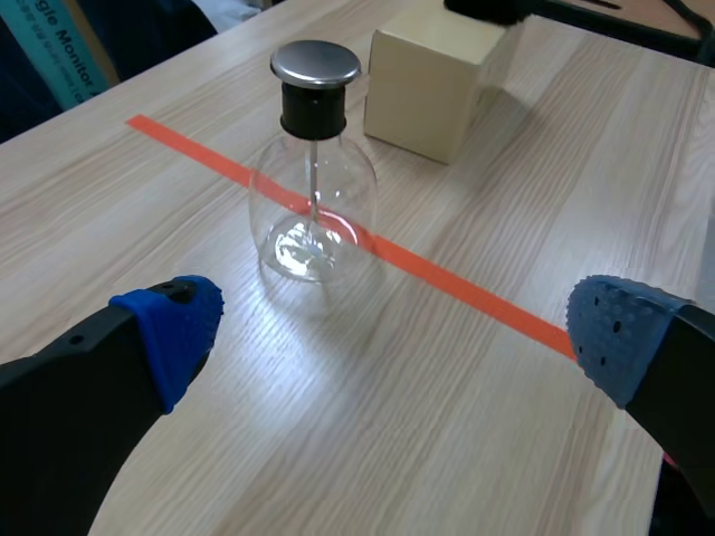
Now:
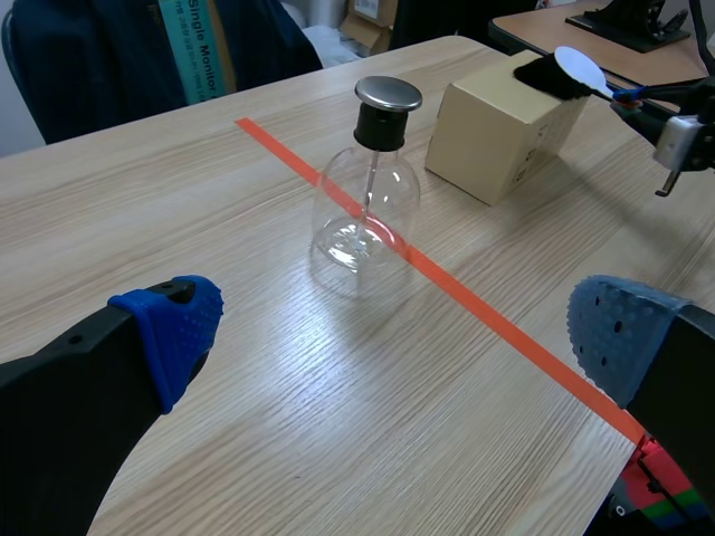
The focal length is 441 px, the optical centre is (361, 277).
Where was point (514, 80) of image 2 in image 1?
[448, 13]
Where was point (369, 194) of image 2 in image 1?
[316, 192]
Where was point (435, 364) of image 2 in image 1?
[438, 375]
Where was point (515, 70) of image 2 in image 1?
[446, 0]
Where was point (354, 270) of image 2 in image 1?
[317, 282]
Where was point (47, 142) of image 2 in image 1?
out of view
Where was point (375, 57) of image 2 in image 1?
[277, 8]
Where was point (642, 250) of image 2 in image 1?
[617, 180]
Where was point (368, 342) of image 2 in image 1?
[356, 368]
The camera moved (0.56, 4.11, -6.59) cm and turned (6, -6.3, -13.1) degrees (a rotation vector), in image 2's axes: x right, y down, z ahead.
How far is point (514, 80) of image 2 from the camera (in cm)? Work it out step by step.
Same point in image 1: (448, 13)
Lens distortion: small
With the camera's turn undone = (448, 13) rotated by (-6, 6.3, 13.1) degrees = (545, 95)
Parallax in x = 545 - 514 = 31 px
Pixels from centre = 545 - 361 = 184 px
Depth = (focal length × move right - pixels from centre × move ahead) / parallax = (441 × 0.56 - 184 × (-6.59)) / 31 = (246.96 - (-1212.56)) / 31 = 1459.52 / 31 = 47.1 cm
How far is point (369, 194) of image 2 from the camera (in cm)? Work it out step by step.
Same point in image 1: (316, 192)
Lens distortion: small
With the camera's turn undone = (316, 192) rotated by (-6, 6.3, 13.1) degrees = (379, 237)
Parallax in y = 237 - 194 = 43 px
Pixels from centre = 237 - 277 = -40 px
Depth = (focal length × move down - pixels from centre × move ahead) / parallax = (441 × 4.11 - (-40) × (-6.59)) / 43 = (1812.51 - 263.6) / 43 = 1548.91 / 43 = 36.0 cm
